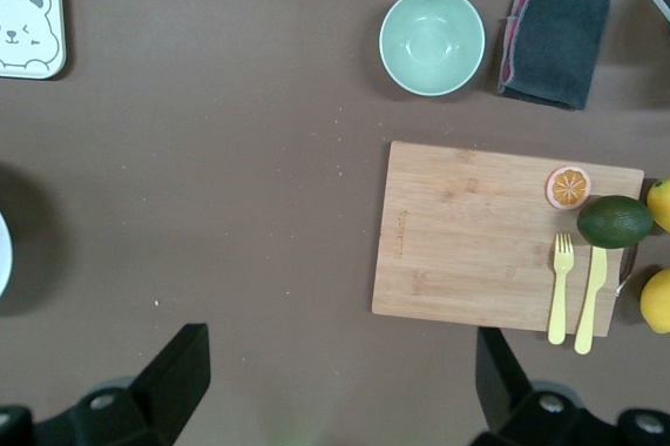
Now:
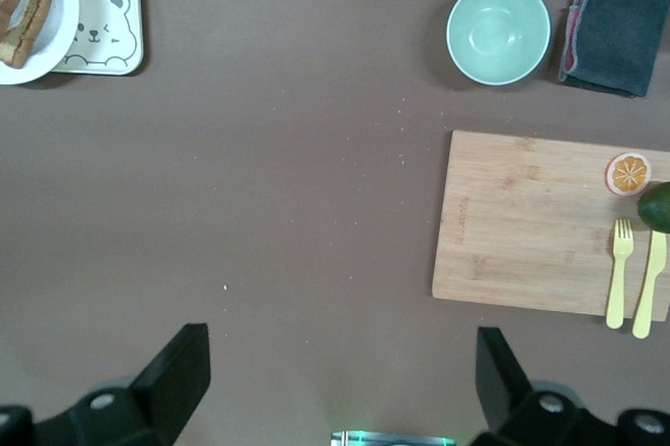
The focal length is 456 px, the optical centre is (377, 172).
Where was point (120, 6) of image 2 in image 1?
[40, 6]
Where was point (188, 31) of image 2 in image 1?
[115, 34]
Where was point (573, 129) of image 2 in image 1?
[513, 142]
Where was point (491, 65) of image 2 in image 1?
[427, 75]
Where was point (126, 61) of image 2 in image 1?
[47, 64]
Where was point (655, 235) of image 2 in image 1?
[595, 249]
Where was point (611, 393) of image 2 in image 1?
hidden
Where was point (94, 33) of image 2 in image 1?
[12, 34]
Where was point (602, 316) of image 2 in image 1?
[544, 331]
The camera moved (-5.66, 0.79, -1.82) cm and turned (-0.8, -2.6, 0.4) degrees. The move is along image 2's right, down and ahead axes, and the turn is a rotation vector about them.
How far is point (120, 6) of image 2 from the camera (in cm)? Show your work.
Match in image 1: (40, 6)
Lens distortion: small
With the camera's turn undone = (40, 6) rotated by (0.8, 2.6, -0.4) degrees = (68, 6)
Disparity in x = 68 - 120 = -52 px
Pixels from centre = 68 - 377 = -309 px
Depth = (focal length · move right - pixels from centre · move ahead) / disparity = (456 · (-5.66) - (-309) · (-1.82)) / (-52) = (-2580.96 - 562.38) / (-52) = -3143.34 / (-52) = 60.4 cm
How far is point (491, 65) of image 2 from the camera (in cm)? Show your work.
Match in image 1: (427, 75)
Lens distortion: small
With the camera's turn undone = (427, 75) rotated by (0.8, 2.6, -0.4) degrees = (448, 67)
Disparity in x = 448 - 491 = -43 px
Pixels from centre = 448 - 377 = 71 px
Depth = (focal length · move right - pixels from centre · move ahead) / disparity = (456 · (-5.66) - 71 · (-1.82)) / (-43) = (-2580.96 - (-129.22)) / (-43) = -2451.74 / (-43) = 57.0 cm
